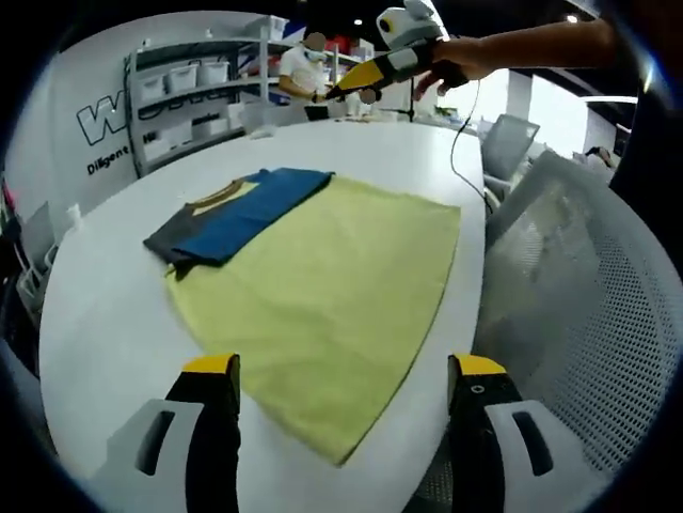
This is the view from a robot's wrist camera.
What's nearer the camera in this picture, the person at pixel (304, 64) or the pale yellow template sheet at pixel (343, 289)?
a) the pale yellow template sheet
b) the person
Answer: a
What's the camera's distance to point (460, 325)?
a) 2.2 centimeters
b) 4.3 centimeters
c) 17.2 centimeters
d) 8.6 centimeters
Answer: c
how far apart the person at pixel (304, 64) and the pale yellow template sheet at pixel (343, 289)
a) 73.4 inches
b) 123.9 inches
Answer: a
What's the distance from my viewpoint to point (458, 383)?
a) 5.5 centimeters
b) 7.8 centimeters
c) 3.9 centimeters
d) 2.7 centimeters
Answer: b
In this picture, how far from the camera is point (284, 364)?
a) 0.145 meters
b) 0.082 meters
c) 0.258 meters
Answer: a
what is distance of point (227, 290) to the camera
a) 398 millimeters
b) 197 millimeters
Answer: b
